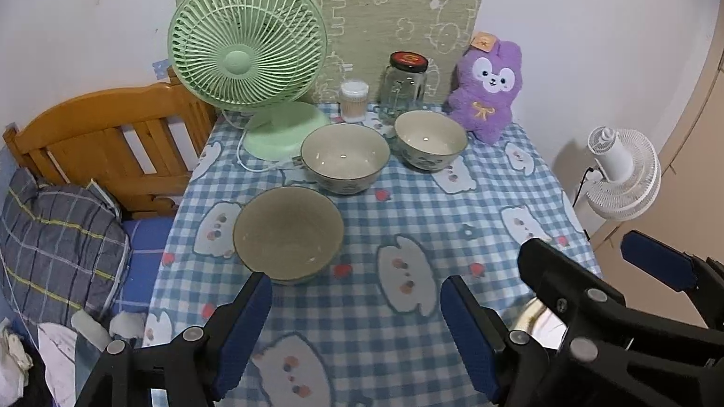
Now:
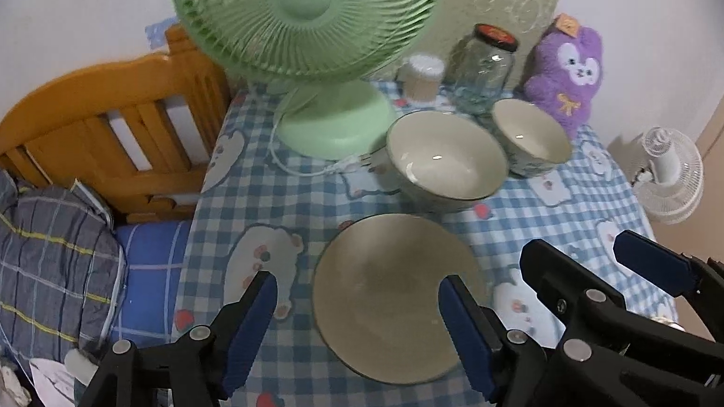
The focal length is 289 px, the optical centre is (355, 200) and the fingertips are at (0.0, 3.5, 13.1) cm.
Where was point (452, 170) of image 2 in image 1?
[355, 165]
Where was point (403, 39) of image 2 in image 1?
[302, 82]
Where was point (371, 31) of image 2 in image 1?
[277, 79]
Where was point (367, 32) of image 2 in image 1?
[275, 80]
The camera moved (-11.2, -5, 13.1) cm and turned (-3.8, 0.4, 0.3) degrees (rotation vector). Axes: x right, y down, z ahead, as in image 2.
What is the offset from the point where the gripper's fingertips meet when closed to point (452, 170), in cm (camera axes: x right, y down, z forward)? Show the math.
Same point in image 1: (355, 165)
Lens distortion: small
Corrected for the turn = (355, 165) rotated by (3.8, -0.4, -0.3) degrees = (353, 145)
Shift in x = 353 - 452 = -99 px
Pixels from centre = 353 - 355 = -2 px
Depth = (focal length · move right - pixels from centre · move ahead) / shift = (289 · (-11.2) - (-2) · 13.1) / (-99) = (-3236.8 - (-26.2)) / (-99) = -3210.6 / (-99) = 32.4 cm
Right of the camera ≈ 11.3 cm
Down from the camera ≈ -3.6 cm
Offset = (right, down, depth) - fingertips = (11.3, -3.6, 32.4) - (0.0, 3.5, 13.1) = (11.3, -7.1, 19.3) cm
If I closed now, would that point be between the fingertips? no
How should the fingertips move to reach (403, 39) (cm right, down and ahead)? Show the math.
Same point in image 1: (302, 82)
Lens distortion: too large to triangulate
Estimated depth ≈ 21.7 cm
Right of the camera ≈ 4.1 cm
Down from the camera ≈ -13.8 cm
Offset = (right, down, depth) - fingertips = (4.1, -13.8, 21.7) - (0.0, 3.5, 13.1) = (4.1, -17.3, 8.6) cm
If I closed now, would that point be between the fingertips? no
